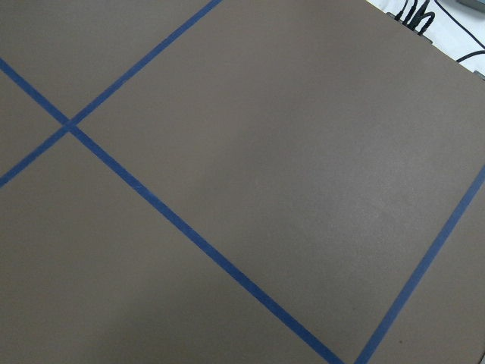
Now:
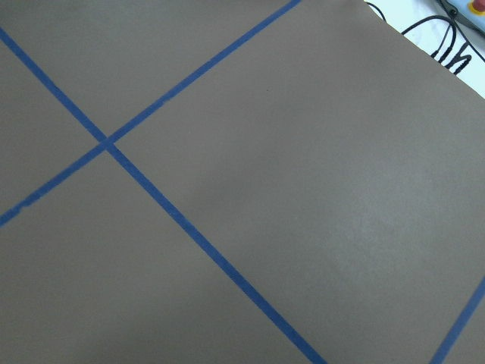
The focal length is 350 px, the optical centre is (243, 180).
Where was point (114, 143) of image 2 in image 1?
[77, 125]
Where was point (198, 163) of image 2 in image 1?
[160, 138]
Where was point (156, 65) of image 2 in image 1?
[114, 46]
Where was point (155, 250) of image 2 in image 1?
[122, 223]
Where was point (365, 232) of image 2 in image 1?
[326, 192]
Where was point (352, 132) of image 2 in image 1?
[312, 97]
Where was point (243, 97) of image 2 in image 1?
[202, 71]
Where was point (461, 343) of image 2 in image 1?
[423, 291]
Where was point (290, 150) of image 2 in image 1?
[250, 119]
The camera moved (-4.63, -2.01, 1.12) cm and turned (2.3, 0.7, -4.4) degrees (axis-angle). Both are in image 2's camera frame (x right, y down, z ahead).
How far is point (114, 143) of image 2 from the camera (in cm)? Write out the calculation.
Same point in image 1: (77, 125)
Lens distortion: small
Corrected for the turn = (77, 125) rotated by (-2.3, -0.7, 4.4) degrees = (77, 126)
Shift in x = 77 - 114 = -37 px
Pixels from centre = 77 - 243 = -166 px
Depth = (focal length × move right - pixels from centre × move ahead) / shift = (350 × (-4.63) - (-166) × 1.12) / (-37) = (-1620.5 - (-185.92)) / (-37) = -1434.58 / (-37) = 38.8 cm
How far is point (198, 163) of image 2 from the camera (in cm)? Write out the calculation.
Same point in image 1: (160, 138)
Lens distortion: small
Corrected for the turn = (160, 138) rotated by (-2.3, -0.7, 4.4) degrees = (159, 146)
Shift in x = 159 - 198 = -39 px
Pixels from centre = 159 - 243 = -84 px
Depth = (focal length × move right - pixels from centre × move ahead) / shift = (350 × (-4.63) - (-84) × 1.12) / (-39) = (-1620.5 - (-94.08)) / (-39) = -1526.42 / (-39) = 39.1 cm
